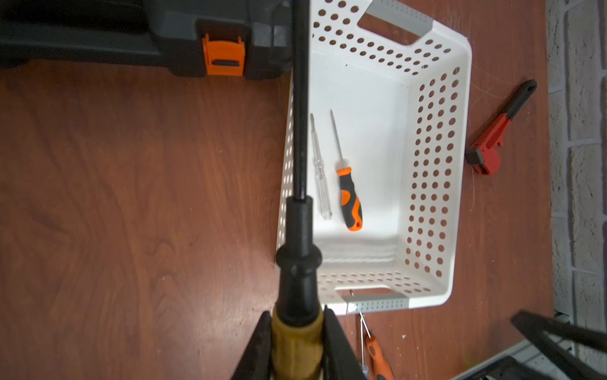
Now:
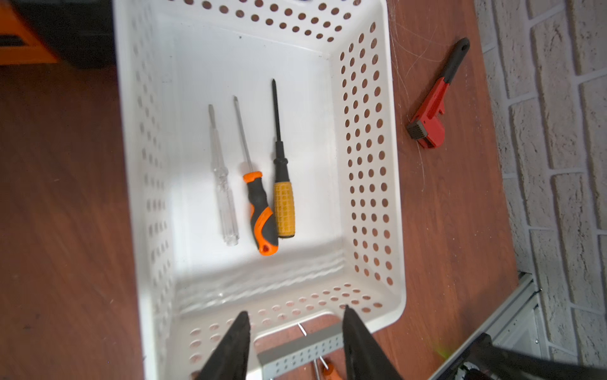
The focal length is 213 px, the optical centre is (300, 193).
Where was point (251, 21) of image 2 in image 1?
[359, 55]
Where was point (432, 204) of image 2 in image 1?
[477, 224]
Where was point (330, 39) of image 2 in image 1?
[415, 73]
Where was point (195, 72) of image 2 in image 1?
[312, 88]
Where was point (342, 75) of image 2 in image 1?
[419, 102]
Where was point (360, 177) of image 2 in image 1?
[424, 187]
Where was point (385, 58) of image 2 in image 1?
[464, 97]
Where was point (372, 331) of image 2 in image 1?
[420, 306]
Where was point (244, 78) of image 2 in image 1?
[343, 96]
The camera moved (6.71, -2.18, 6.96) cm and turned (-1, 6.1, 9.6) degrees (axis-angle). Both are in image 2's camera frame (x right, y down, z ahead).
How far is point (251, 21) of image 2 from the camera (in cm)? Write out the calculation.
Match in image 1: (359, 55)
Lens distortion: small, but non-square pixels can throw off triangulation
Estimated depth ~ 21.6 cm
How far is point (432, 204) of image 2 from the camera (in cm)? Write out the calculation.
Match in image 1: (477, 224)
Lens distortion: small
With the camera's turn undone = (477, 224) rotated by (1, -6.1, -9.6) degrees = (444, 192)
Disparity in x = 444 - 432 = 12 px
Pixels from centre = 444 - 300 = 144 px
Depth = (focal length * move right - pixels from centre * move ahead) / disparity = (213 * 6.71 - 144 * 6.96) / 12 = (1429.23 - 1002.24) / 12 = 426.99 / 12 = 35.6 cm
